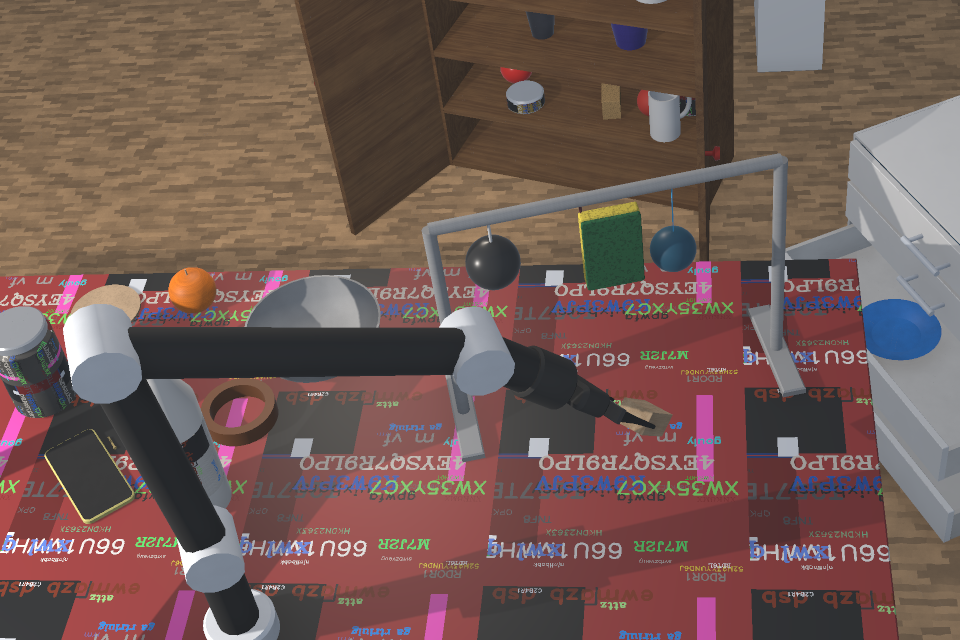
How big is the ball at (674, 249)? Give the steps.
Real span ≈ 5.5 cm
Edges: (650, 249), (696, 249)
Span in pixels = 696 - 650 = 46 px
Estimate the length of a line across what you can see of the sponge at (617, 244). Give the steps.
Real span ≈ 7.4 cm
Edges: (581, 249), (642, 242)
Span in pixels = √((642 - 581)² + (249 - 242)²) = 61 px
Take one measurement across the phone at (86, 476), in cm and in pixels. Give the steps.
Real span ≈ 7.2 cm
Edges: (64, 490), (113, 461)
Span in pixels = √((113 - 64)² + (490 - 461)²) = 57 px
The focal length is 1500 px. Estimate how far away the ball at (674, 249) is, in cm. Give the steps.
Distance = focal length · real span / span in pixels = 1500 · 5.5 / 46 = 179.3 cm
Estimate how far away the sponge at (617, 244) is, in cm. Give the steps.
Distance = focal length · real span / span in pixels = 1500 · 7.4 / 61 = 182.0 cm
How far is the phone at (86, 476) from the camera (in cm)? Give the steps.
Distance = focal length · real span / span in pixels = 1500 · 7.2 / 57 = 189.5 cm
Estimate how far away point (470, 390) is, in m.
1.586
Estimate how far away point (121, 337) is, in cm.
140.8
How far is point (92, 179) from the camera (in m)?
3.628
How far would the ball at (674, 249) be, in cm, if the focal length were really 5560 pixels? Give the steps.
Distance = focal length · real span / span in pixels = 5560 · 5.5 / 46 = 664.8 cm
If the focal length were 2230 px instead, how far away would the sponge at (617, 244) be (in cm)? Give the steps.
Distance = focal length · real span / span in pixels = 2230 · 7.4 / 61 = 270.5 cm
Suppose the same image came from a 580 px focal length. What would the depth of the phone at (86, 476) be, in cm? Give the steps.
Distance = focal length · real span / span in pixels = 580 · 7.2 / 57 = 73.3 cm
